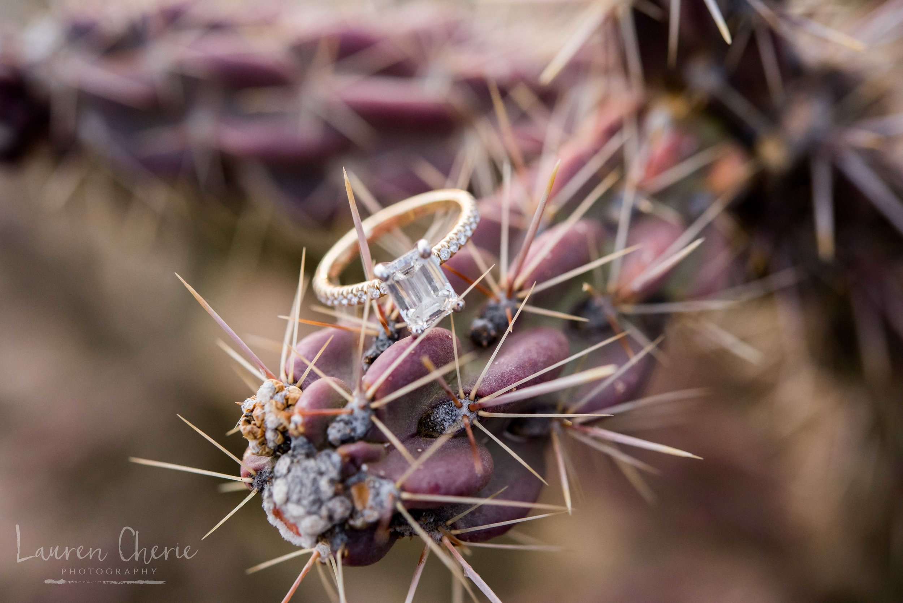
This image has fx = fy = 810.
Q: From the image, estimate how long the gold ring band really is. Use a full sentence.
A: From one end to the other, the gold ring band is roughly 22 mm.
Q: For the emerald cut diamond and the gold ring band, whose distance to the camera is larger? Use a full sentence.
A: Checking the emerald cut diamond against the gold ring band, the farther from the camera turns out to be the gold ring band.
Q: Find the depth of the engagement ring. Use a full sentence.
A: The distance from the camera to the engagement ring is 86 mm.
